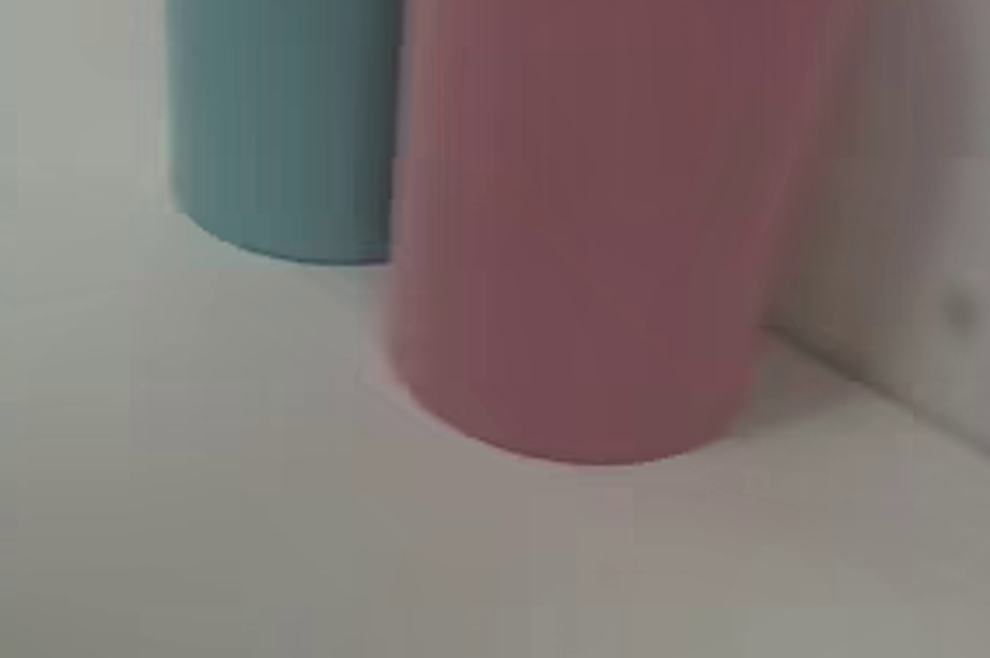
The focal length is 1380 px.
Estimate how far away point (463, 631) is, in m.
0.439
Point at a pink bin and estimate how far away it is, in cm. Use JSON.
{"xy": [620, 50], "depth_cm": 42.4}
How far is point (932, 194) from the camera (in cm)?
52.4
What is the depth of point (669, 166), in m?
0.448
